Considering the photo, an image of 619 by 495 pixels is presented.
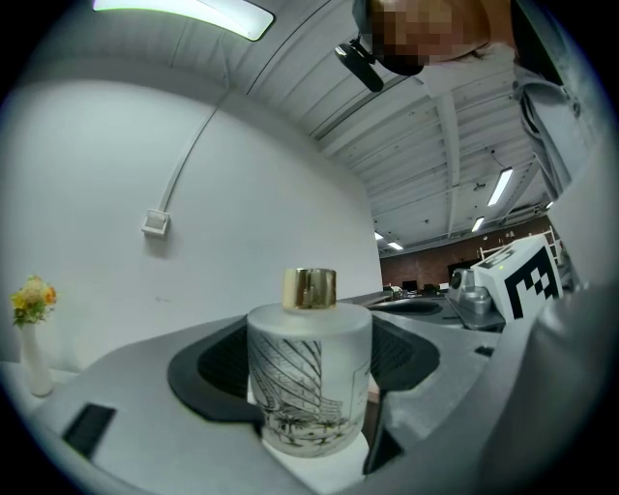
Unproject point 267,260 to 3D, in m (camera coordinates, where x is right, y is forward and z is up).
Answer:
(-0.210, 0.702, -0.070)

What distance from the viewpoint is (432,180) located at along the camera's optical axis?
6.169 ft

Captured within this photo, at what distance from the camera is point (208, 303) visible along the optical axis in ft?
1.570

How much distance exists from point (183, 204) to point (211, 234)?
0.579 feet

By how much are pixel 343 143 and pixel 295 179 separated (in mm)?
756

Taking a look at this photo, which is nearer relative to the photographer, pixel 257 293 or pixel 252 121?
pixel 257 293

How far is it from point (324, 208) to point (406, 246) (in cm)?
536.6

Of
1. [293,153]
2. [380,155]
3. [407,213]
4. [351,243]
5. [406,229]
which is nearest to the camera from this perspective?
[293,153]

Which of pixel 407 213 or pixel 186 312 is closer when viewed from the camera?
pixel 186 312

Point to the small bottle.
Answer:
[310,387]

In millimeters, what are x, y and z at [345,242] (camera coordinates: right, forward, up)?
(311, 1249, 37)

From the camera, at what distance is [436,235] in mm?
4268

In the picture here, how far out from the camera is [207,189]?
0.560 metres

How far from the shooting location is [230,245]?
1.949 ft

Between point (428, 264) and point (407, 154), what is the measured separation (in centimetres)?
504.8

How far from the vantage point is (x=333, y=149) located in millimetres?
1333

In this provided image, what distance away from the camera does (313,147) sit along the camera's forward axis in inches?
50.47

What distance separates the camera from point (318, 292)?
0.078 m
